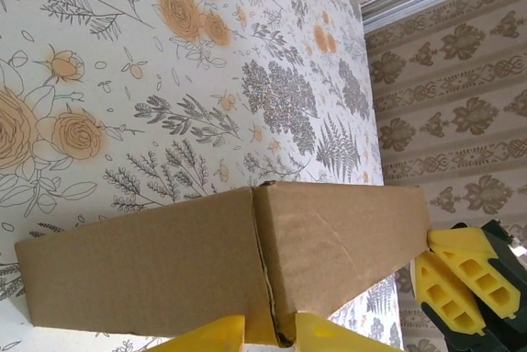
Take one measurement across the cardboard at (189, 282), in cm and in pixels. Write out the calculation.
True span ≈ 22.9 cm
Opposite edges: (31, 318), (427, 230)
Apparent span = √((427 - 31)² + (318 - 230)²) = 406 px
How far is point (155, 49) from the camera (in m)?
0.252
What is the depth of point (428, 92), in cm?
67.6
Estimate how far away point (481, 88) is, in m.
0.624
